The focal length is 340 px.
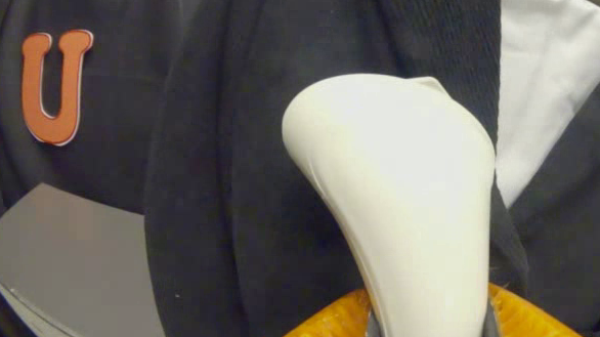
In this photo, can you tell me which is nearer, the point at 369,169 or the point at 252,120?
the point at 369,169

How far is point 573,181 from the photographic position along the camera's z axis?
5.41 inches

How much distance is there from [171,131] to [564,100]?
223mm

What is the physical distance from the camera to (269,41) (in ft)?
0.488

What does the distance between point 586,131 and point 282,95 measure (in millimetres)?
165

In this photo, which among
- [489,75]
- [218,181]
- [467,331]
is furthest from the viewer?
[218,181]

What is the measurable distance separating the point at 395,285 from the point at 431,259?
0.016m

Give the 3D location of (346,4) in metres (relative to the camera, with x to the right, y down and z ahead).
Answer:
(0.015, -0.088, 0.142)

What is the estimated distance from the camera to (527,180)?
151 mm

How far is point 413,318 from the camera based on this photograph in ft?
0.318

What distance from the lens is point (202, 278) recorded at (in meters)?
0.187

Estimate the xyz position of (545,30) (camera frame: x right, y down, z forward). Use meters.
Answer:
(0.131, -0.095, 0.139)

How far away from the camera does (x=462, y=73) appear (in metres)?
0.130

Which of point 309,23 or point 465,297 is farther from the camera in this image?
point 309,23

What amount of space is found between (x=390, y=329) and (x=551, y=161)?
13.5cm

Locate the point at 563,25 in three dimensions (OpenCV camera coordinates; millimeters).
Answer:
(145, -102, 136)

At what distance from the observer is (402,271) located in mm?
102

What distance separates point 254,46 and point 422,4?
0.081 m

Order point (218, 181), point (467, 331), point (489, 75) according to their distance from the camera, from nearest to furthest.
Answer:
point (467, 331) → point (489, 75) → point (218, 181)

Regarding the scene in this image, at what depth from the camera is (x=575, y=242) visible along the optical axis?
0.160 meters

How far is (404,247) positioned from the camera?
4.04 inches
